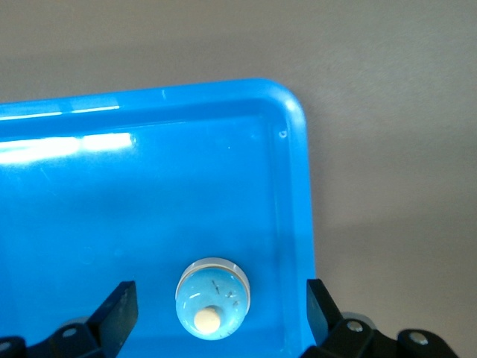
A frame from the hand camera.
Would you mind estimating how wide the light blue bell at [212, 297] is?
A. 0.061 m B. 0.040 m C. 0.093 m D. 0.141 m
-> A
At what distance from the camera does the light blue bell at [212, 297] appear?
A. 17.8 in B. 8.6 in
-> B
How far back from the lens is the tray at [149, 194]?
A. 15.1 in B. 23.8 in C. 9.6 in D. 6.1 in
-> C
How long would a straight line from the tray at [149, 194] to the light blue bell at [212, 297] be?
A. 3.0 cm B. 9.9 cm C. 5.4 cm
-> B
